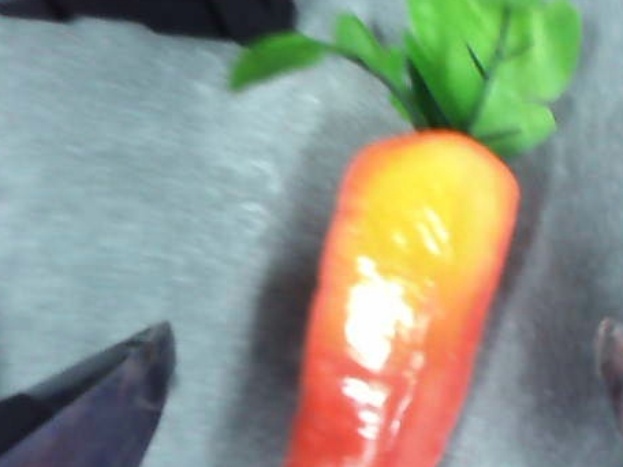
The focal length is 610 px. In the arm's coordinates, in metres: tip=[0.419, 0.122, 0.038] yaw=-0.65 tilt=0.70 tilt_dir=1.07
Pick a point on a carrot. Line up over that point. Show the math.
Carrot: pixel (424, 221)
Where the gripper would land: (390, 338)
Error right in the image ≈ 0.008 m
Error up in the image ≈ 0.020 m
Image right, in the arm's axes = (cos(yaw), sin(yaw)) = (cos(-0.65), sin(-0.65)) = (0.796, -0.605)
Image up, in the arm's axes = (-sin(yaw), cos(yaw)) = (0.605, 0.796)
Move = error right × image right + error up × image up = 0.008 × (0.796, -0.605) + 0.020 × (0.605, 0.796) = (0.018, 0.011) m
Goal = tip + move = (0.419, 0.122) + (0.018, 0.011) = (0.437, 0.133) m
Length of the move = √(0.018² + 0.011²) = 0.021 m
Lined up before moving (within 0.02 m)? 0.021 ≥ 0.02, so no
